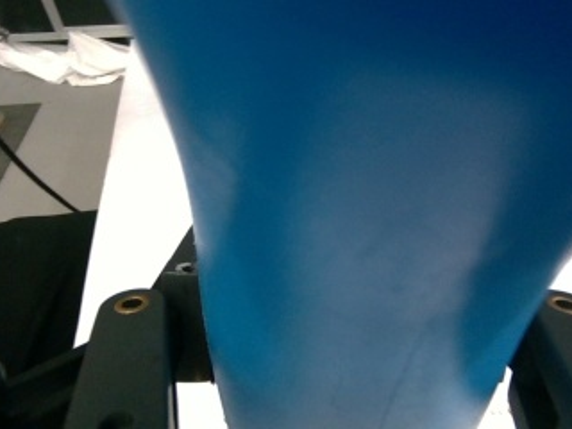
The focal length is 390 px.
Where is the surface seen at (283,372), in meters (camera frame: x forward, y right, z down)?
(0.068, 0.000, 0.028)

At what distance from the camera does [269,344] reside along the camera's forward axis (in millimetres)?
65

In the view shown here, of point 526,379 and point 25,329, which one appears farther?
point 25,329

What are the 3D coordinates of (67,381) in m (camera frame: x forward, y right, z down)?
(0.068, -0.038, 0.029)

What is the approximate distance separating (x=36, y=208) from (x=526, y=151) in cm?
144.2

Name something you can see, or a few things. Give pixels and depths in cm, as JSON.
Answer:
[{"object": "blue bottle", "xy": [356, 206], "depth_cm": 4.6}]

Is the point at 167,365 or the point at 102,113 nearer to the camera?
the point at 167,365

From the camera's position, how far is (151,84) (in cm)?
43.9

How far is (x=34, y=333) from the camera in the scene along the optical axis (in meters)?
0.388

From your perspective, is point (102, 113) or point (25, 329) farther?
point (102, 113)

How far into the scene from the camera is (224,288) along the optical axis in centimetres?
6.3

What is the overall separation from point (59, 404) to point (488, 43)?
80 mm

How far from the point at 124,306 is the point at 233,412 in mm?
33

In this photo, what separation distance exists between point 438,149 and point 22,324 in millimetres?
457

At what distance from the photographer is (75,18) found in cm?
178.9

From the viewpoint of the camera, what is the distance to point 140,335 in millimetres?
67

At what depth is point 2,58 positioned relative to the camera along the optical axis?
182.1 centimetres

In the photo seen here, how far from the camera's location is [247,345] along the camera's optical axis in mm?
68
